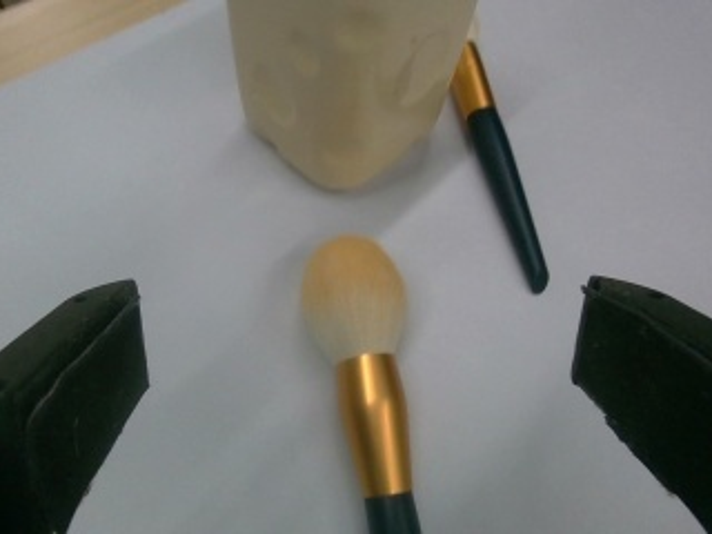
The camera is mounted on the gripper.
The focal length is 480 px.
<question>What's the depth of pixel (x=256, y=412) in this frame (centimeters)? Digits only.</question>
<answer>18.4</answer>
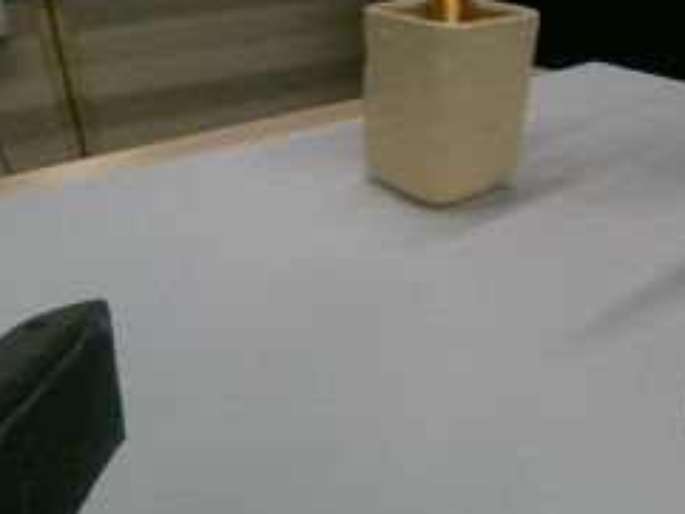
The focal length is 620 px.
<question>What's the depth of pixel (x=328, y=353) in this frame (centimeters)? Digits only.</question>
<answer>26.4</answer>
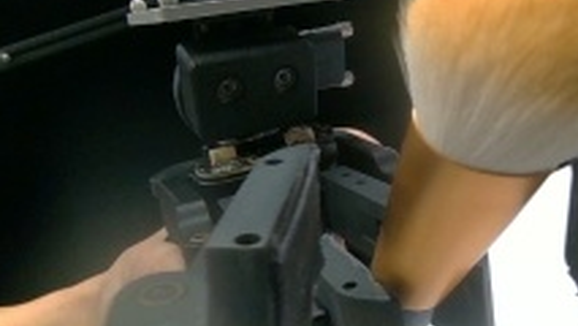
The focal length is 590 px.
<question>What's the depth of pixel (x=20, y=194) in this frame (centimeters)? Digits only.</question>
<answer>110.5</answer>
